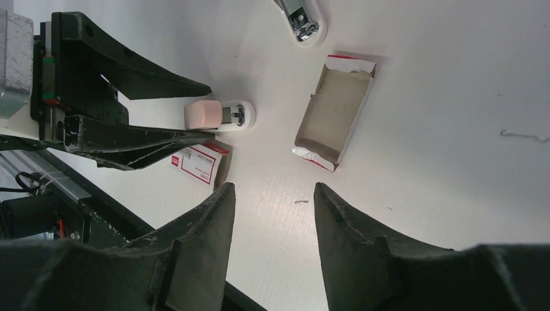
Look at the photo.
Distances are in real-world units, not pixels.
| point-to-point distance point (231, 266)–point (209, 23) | 24.0 centimeters |
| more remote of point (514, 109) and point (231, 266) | point (231, 266) |
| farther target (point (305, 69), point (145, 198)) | point (145, 198) |
